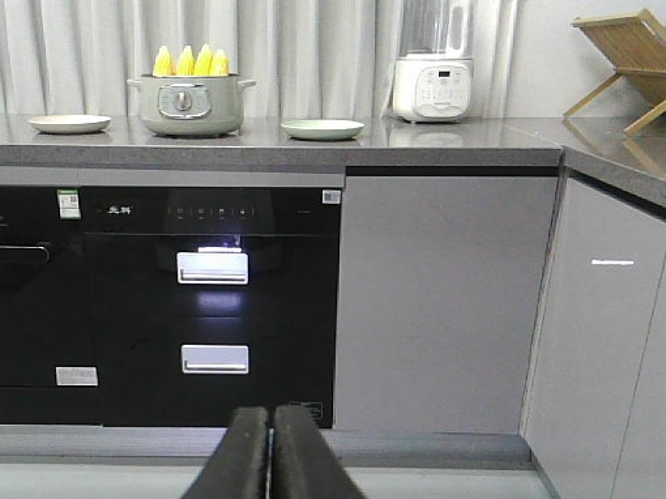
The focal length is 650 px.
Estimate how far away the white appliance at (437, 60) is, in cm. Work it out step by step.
True size ≈ 19.1 cm
Edge pixels: (399, 60), (472, 61)
Size in pixels = √((472 - 399)² + (61 - 60)²) = 73 px
Depth = focal length · true size / size in pixels = 650 · 19.1 / 73 = 170.1 cm
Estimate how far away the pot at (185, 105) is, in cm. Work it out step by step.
True size ≈ 23.6 cm
Edge pixels: (140, 105), (242, 105)
Size in pixels = 242 - 140 = 102 px
Depth = focal length · true size / size in pixels = 650 · 23.6 / 102 = 150.4 cm
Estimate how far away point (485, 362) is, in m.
1.58
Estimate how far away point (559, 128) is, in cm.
166.3
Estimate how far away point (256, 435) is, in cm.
10.4
